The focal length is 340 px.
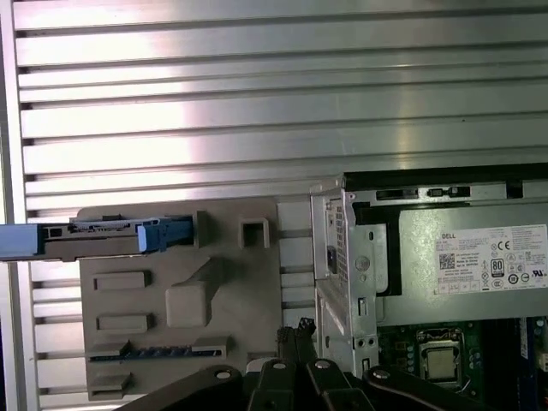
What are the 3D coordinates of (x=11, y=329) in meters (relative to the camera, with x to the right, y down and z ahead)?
(-0.291, 0.133, 0.371)

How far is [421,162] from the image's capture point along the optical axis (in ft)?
1.24

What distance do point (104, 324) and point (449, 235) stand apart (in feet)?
1.13

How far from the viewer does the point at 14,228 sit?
0.22m

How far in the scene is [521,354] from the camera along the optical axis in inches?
13.74

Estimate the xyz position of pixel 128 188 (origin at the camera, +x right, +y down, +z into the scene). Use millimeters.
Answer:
(-161, -23, 373)

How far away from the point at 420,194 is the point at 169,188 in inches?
10.38

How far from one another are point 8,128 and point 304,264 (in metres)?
0.36

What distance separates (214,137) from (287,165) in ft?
0.28

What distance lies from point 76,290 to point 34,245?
0.18 metres

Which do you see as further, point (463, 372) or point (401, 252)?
point (463, 372)

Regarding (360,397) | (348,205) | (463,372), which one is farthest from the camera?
(463,372)

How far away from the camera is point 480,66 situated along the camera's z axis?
0.38m

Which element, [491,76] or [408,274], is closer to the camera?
[408,274]

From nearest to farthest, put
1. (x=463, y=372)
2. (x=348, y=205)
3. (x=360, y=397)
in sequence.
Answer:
1. (x=360, y=397)
2. (x=348, y=205)
3. (x=463, y=372)

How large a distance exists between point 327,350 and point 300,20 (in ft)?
1.14

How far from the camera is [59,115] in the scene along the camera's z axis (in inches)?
14.64

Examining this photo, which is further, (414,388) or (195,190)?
(195,190)

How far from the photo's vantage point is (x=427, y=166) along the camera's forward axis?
37.9 centimetres

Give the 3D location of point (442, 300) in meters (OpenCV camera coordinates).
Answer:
(0.111, 0.060, 0.222)

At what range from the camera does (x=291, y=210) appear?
376mm

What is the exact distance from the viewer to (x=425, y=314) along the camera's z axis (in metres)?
0.22

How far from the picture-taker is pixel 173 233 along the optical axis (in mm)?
276
